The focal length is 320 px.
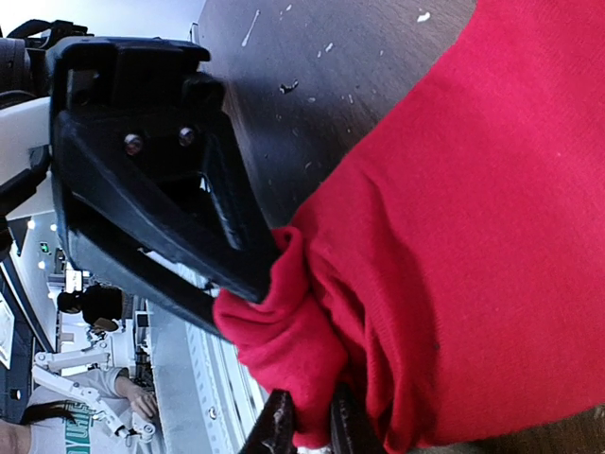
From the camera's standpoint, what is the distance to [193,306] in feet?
0.30

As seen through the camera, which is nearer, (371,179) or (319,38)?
(371,179)

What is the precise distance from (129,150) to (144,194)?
19 millimetres

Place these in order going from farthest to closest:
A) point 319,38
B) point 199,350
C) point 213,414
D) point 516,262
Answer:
1. point 199,350
2. point 213,414
3. point 319,38
4. point 516,262

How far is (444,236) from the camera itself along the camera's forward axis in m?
0.07

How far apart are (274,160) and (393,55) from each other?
7.9 centimetres

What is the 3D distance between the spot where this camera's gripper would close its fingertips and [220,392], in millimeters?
138

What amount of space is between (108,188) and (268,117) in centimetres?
10.3

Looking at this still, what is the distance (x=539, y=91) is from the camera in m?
0.05

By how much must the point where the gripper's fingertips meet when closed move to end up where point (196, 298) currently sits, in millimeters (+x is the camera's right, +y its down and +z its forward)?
(-36, -32, 1)

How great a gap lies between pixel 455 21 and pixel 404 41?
0.02 m

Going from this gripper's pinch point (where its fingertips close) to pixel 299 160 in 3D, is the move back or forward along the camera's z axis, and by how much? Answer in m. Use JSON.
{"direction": "forward", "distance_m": 0.042}

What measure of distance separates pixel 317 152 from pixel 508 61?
79mm

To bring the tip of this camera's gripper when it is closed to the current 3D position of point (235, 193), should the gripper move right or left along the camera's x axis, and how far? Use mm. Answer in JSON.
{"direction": "left", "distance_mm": 25}

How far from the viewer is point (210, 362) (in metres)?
0.21

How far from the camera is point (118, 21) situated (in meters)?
0.45

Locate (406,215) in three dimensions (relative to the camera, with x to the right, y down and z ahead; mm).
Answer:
(24, -2, 76)

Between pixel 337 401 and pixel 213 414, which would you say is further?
pixel 213 414

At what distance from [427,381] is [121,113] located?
0.389 feet

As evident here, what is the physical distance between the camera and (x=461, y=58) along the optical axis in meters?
0.07

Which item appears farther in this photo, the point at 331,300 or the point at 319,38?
the point at 319,38

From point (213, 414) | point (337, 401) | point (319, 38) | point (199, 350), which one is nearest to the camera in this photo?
point (337, 401)

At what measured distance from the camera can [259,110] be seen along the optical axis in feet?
0.58

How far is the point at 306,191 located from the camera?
127 mm

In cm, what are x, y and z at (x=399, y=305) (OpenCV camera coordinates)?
(2.1, 1.9, 7.1)

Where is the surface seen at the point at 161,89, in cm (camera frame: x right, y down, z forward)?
(-5.4, -5.0, 10.4)

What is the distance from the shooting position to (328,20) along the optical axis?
0.402 ft
